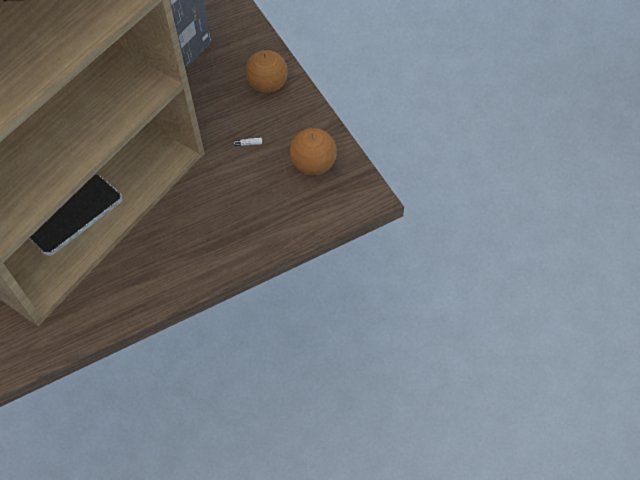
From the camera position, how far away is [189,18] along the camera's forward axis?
1.314m

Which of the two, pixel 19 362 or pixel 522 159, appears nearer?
pixel 19 362

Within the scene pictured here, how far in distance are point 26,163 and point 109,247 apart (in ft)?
0.598

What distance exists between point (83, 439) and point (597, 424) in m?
1.285

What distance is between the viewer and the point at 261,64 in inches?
50.79

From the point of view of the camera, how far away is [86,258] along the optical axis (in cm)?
116.0

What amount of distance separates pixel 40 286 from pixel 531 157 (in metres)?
1.689

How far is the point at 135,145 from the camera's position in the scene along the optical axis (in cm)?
127.1

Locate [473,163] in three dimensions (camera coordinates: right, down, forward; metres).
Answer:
(0.469, -0.234, 2.413)

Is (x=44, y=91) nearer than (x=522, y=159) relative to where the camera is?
Yes

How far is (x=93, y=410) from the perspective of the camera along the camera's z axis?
2017mm

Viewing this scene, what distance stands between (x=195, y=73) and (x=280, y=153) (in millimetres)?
234

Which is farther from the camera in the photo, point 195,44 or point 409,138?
point 409,138

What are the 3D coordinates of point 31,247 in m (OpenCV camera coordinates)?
(-0.428, 0.011, 1.172)

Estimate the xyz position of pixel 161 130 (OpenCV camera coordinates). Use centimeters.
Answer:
(-25.7, -17.7, 127.9)

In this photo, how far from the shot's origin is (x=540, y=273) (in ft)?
7.230

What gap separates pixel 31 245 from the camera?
1174 mm

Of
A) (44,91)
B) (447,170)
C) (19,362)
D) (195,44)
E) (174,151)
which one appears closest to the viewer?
(44,91)

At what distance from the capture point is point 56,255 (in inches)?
45.81

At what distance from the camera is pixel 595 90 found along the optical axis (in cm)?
256.1

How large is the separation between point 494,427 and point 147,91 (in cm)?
128.6

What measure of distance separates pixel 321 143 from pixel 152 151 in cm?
27.8

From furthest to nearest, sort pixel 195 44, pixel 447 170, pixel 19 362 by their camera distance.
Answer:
pixel 447 170, pixel 195 44, pixel 19 362
